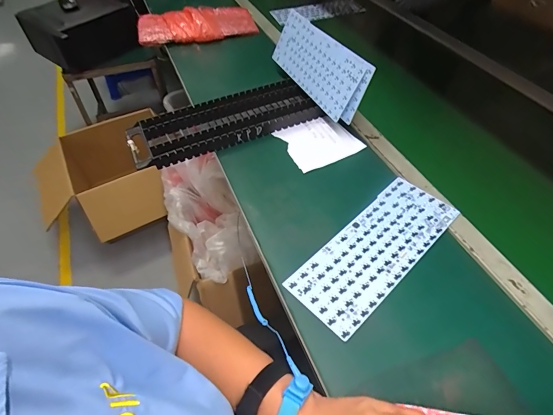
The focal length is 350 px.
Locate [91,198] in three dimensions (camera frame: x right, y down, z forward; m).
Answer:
(-0.674, -0.034, 1.263)

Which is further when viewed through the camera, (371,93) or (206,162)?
(371,93)

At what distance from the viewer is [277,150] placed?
0.70m

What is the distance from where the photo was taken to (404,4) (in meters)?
1.11

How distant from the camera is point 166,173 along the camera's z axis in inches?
46.21

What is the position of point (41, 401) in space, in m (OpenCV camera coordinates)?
(-0.139, 0.115, 0.206)

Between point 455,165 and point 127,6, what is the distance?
1.53 m

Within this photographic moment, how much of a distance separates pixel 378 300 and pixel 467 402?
6.02 inches

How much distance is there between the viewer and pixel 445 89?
4.189ft

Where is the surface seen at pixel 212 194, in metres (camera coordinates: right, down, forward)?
(-0.204, -0.042, 1.112)

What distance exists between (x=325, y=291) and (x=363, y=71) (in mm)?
425

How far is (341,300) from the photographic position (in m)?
0.50

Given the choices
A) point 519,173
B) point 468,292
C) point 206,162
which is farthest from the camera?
point 519,173

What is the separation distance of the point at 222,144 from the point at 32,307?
526 mm

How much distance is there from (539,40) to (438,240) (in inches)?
40.13

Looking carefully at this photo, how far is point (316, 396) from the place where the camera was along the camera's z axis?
38.7 cm

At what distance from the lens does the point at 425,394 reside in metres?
0.42

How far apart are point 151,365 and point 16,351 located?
101mm

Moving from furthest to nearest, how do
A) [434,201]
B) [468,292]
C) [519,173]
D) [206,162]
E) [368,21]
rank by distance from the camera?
[368,21] > [519,173] > [206,162] > [434,201] > [468,292]

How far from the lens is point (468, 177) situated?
4.618 feet

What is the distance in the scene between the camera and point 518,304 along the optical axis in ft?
1.60

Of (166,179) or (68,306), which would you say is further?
(166,179)

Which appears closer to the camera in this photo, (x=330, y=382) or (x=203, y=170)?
(x=330, y=382)
